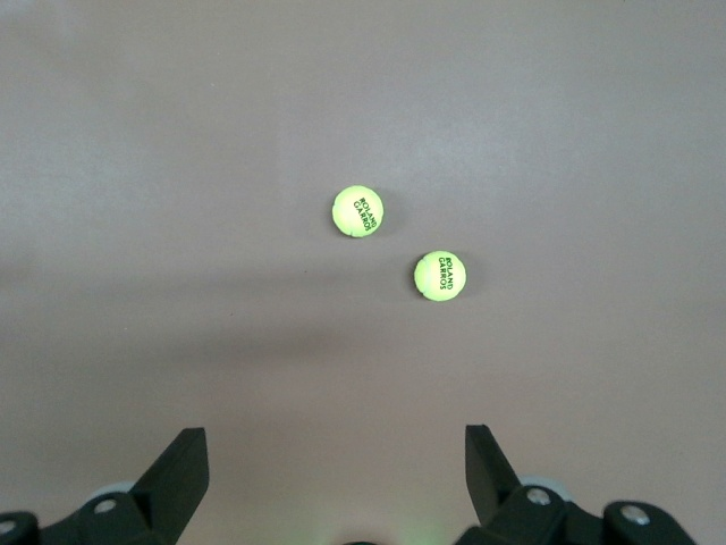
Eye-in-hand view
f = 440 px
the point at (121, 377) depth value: 678 mm.
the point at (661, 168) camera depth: 609 mm.
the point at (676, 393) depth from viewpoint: 663 mm.
